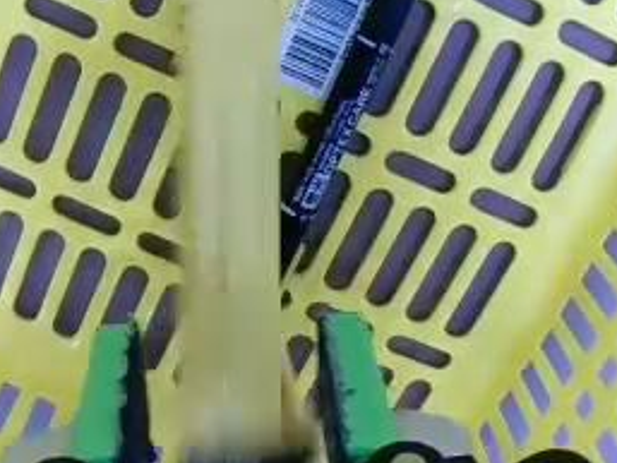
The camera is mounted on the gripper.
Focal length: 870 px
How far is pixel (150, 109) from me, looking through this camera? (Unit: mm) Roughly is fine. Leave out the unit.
238
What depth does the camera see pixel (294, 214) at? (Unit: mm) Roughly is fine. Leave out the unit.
241
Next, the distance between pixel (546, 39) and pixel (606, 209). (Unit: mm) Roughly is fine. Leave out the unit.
53
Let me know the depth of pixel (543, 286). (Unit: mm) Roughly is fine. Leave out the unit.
260
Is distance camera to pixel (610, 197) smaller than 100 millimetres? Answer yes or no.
no
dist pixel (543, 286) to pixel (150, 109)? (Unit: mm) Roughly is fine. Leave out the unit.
129
